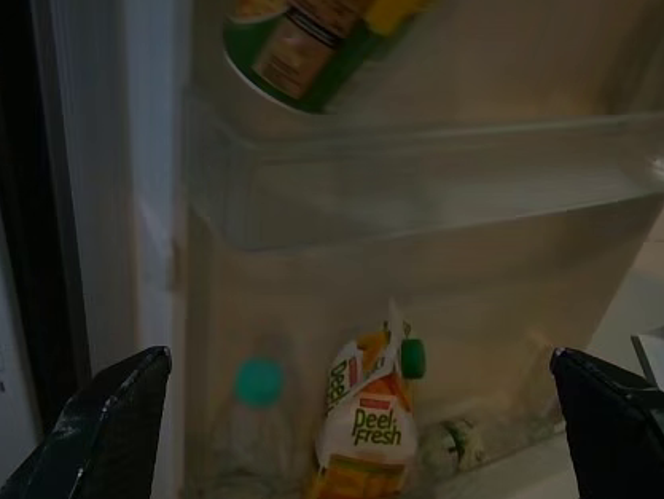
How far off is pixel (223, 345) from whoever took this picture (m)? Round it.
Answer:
0.41 m
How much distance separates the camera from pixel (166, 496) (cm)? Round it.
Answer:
45 cm
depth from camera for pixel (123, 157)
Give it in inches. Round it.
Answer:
13 in
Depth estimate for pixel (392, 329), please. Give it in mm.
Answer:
459 mm
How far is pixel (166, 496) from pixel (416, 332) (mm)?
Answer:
235 mm
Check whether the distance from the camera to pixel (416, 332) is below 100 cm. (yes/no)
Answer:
yes
